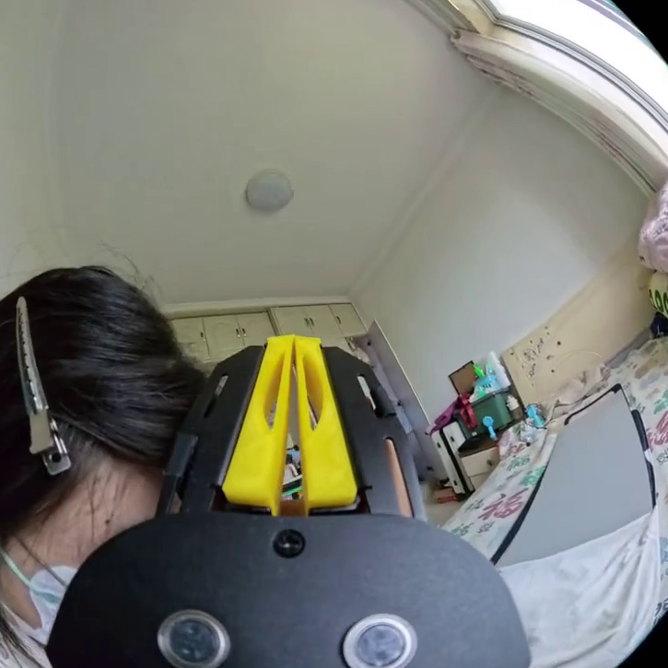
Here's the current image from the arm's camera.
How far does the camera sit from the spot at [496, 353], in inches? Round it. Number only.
182
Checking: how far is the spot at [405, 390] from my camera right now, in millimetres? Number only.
6520
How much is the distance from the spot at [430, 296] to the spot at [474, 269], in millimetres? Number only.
1211
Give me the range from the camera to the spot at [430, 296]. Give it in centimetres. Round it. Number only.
578
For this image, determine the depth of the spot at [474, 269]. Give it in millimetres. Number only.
4863
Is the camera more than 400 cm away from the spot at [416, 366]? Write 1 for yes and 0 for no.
1
